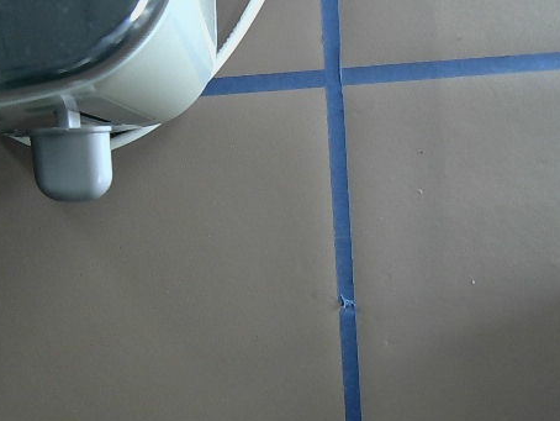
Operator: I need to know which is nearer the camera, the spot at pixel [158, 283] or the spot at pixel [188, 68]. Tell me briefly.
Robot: Going with the spot at pixel [188, 68].
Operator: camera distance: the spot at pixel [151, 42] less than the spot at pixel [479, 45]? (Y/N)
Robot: Y
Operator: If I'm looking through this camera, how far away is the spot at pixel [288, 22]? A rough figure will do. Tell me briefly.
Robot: It's 33 centimeters away.
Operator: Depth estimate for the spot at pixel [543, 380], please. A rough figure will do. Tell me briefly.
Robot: Around 36 centimeters.
